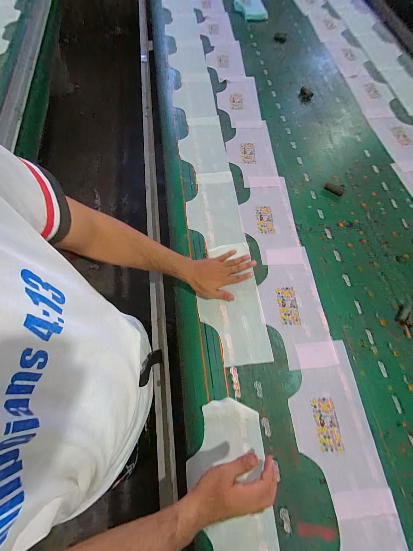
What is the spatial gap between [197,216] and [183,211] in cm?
5.6

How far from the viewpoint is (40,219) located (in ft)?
0.867

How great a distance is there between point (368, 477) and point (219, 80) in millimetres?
1468

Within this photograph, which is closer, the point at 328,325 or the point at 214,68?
the point at 328,325

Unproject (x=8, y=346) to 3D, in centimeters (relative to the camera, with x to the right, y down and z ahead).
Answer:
(-16.4, 5.9, 18.1)

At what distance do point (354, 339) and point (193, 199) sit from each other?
23.94 inches

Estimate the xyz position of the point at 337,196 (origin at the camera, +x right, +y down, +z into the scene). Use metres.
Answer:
(0.446, -0.267, 0.742)

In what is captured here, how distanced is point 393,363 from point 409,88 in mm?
1278

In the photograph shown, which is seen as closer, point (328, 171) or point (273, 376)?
point (273, 376)

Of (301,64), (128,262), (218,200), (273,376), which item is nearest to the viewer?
(128,262)

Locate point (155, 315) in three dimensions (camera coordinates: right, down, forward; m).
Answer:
(-0.133, 0.104, 0.573)

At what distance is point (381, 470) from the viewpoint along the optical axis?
1.489 ft

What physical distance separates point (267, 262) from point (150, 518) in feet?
1.865

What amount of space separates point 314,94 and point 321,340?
3.525ft

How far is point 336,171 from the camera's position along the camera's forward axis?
77.4 centimetres

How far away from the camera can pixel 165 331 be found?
559 millimetres

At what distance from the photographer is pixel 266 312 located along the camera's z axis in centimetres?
57.4

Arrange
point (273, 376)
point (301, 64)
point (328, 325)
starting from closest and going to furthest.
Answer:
1. point (273, 376)
2. point (328, 325)
3. point (301, 64)

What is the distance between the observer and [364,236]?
0.682 m

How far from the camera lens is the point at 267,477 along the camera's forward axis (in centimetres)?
38.0

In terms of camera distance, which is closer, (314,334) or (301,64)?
(314,334)

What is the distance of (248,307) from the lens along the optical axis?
573 millimetres

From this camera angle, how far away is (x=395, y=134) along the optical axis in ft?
2.853
